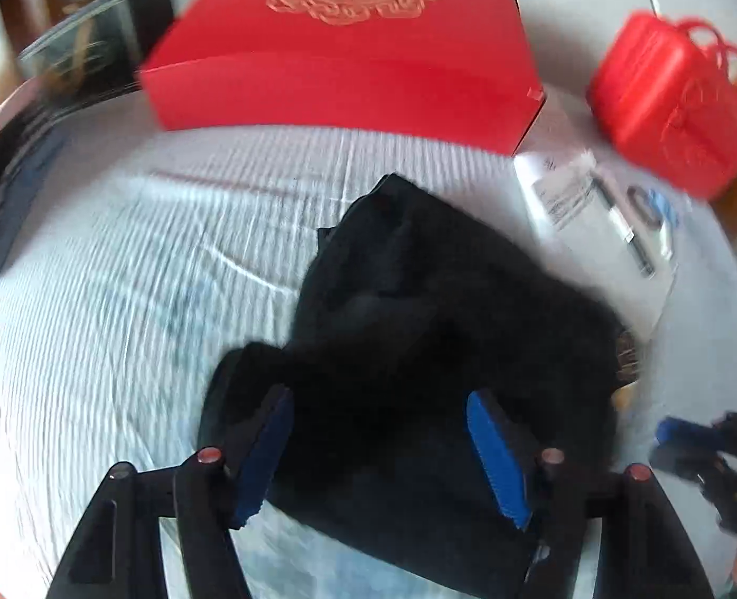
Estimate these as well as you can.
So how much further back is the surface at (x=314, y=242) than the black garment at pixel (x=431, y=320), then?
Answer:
Just about 3.3 cm.
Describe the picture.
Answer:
A gripper with blue pads reaches over a black cloth on a pale, ridged covering, with a red box, a red container with a handle, and a pen on paper nearby.
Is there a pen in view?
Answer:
Yes, on the right
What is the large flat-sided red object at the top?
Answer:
A red box
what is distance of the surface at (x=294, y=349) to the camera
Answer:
The depth is 14.5 cm.
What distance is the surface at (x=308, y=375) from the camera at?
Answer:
It's about 13.8 cm away.
